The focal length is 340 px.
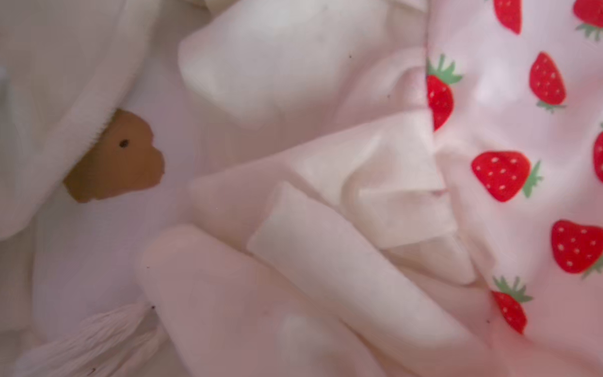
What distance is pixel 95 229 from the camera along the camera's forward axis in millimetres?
129

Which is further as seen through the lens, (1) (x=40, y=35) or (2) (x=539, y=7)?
(1) (x=40, y=35)

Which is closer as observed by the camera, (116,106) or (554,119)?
(554,119)

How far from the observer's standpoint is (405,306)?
9.1cm

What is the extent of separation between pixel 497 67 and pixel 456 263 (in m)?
0.057

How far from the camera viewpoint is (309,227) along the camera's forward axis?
0.097 m

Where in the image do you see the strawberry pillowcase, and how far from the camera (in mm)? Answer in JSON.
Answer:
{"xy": [562, 138], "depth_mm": 96}

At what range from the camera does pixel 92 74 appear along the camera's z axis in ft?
0.440

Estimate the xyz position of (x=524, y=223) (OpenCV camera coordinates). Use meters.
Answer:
(0.067, 0.010, 0.096)

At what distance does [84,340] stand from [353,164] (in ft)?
0.341

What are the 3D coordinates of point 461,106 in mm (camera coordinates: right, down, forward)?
(49, -23, 105)

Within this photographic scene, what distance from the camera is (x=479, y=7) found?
0.106 metres

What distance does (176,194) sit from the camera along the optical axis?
5.14 inches

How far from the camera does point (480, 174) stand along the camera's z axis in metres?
0.102

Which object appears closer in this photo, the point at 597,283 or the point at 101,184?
the point at 597,283

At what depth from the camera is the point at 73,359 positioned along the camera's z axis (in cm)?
11.2

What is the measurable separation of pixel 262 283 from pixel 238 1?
0.291 ft

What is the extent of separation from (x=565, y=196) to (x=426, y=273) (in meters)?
0.044
